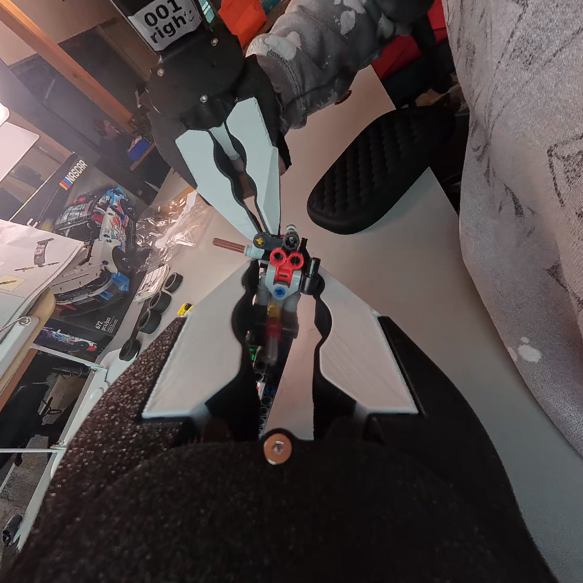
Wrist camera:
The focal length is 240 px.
### Report the depth value at the spot at pixel [43, 289].
40.1 cm

### Tell me if the spot at pixel [582, 562] is farther away than the spot at pixel [144, 205].
Nope

### Compare the depth of the spot at pixel [18, 342] and the spot at pixel [366, 385]. Which is farther?
The spot at pixel [18, 342]

### What's the camera depth reading for the spot at pixel [290, 37]?
22.3 cm

### Find the depth of the spot at pixel [496, 387].
15.2 cm

